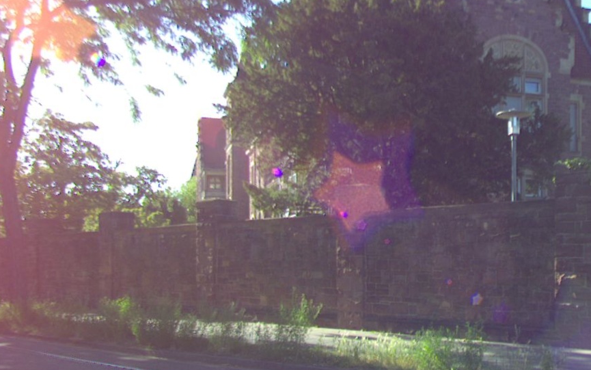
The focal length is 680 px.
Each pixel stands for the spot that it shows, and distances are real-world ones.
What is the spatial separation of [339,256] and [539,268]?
4380mm

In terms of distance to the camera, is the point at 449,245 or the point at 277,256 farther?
the point at 277,256

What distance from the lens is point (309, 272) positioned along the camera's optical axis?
14.3m

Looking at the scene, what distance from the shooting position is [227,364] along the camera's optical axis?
10.4m

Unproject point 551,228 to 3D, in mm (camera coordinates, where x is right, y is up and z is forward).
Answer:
(4007, -650, 10228)

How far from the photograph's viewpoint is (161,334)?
12.0 metres

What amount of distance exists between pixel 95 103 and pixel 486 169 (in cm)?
1171

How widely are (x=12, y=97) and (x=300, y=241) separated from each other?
6.99 meters

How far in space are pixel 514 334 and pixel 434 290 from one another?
181 cm

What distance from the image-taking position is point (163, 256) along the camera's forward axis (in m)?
18.3

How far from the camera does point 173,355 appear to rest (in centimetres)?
1128

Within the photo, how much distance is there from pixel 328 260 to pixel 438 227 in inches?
112

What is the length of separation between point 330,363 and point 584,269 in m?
4.06

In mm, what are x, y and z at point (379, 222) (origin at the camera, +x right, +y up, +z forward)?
(1615, -692, 12955)

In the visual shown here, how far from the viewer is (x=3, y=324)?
16.4 m

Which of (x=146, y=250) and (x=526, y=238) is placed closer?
(x=526, y=238)

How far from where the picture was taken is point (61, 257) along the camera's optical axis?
22611 millimetres

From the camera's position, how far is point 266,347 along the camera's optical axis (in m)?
9.83

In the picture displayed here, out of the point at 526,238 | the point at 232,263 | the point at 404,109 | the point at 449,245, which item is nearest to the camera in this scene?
the point at 526,238

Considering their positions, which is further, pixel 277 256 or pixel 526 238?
pixel 277 256

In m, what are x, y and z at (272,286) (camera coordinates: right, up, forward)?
(-0.46, -2.16, 15.15)

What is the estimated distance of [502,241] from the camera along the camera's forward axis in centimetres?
1091

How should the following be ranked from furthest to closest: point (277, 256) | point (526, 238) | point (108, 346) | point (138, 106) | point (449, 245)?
1. point (138, 106)
2. point (277, 256)
3. point (108, 346)
4. point (449, 245)
5. point (526, 238)
